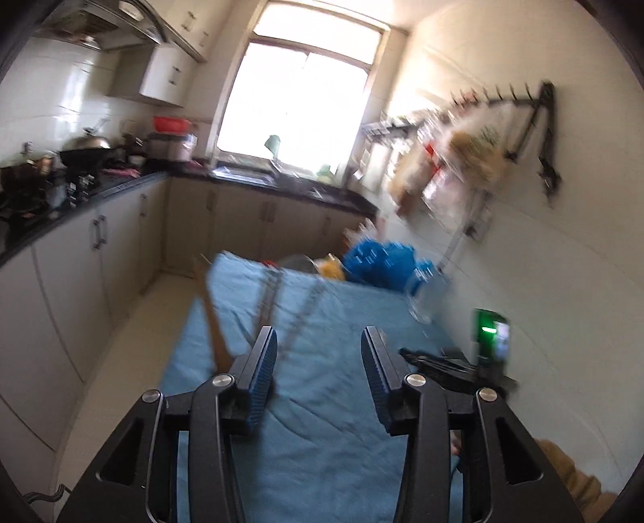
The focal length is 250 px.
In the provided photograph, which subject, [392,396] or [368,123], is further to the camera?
[368,123]

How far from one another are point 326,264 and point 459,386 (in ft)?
2.946

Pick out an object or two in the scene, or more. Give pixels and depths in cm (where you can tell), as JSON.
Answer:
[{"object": "desk", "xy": [322, 423], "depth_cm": 32.9}, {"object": "blue bag", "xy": [382, 262], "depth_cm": 99.1}, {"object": "wooden utensil", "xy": [211, 306]}, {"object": "clear glass", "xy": [423, 294]}, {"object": "green light", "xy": [489, 334], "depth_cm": 22.0}]

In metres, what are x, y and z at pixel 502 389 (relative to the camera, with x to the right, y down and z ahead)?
(0.192, 0.127, 0.185)

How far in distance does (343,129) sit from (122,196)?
1.772m

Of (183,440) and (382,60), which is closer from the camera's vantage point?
(183,440)

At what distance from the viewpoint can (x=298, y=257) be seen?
1.083 m

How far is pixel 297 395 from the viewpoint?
36.5cm

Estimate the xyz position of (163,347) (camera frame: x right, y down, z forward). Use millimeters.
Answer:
(-822, 411, 1065)

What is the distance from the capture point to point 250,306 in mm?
533

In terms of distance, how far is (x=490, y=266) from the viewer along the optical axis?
678 mm

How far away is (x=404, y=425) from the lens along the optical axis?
0.066 m

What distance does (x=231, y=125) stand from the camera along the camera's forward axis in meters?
1.773

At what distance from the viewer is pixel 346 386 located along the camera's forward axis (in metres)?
0.413

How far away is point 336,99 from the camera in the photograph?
1767 mm

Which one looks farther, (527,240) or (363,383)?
(527,240)

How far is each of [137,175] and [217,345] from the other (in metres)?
1.287

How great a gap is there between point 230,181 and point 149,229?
0.593 meters
